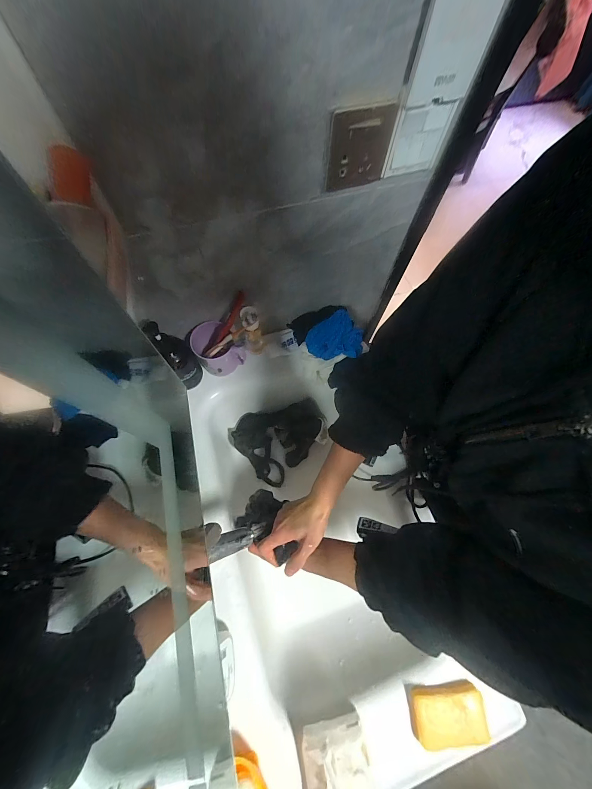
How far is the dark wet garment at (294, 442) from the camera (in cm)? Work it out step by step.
Edge pixels: (314, 400), (252, 466)
Physical size: about 22.4 cm
Size in pixels = sqrt((314 - 252)^2 + (466 - 400)^2) = 91 px
Focal length: about 290 px
Depth = focal length * physical size / size in pixels = 290 * 22.4 / 91 = 71.4 cm
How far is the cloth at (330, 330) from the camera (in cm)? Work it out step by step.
Edge pixels: (305, 338), (363, 338)
Physical size: about 12.6 cm
Size in pixels = 363 - 305 = 58 px
Depth = focal length * physical size / size in pixels = 290 * 12.6 / 58 = 63.0 cm
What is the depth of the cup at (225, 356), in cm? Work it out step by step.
Edge pixels: (195, 326), (234, 371)
Physical size: about 12.8 cm
Size in pixels = sqrt((234 - 195)^2 + (371 - 326)^2) = 60 px
Depth = focal length * physical size / size in pixels = 290 * 12.8 / 60 = 61.9 cm
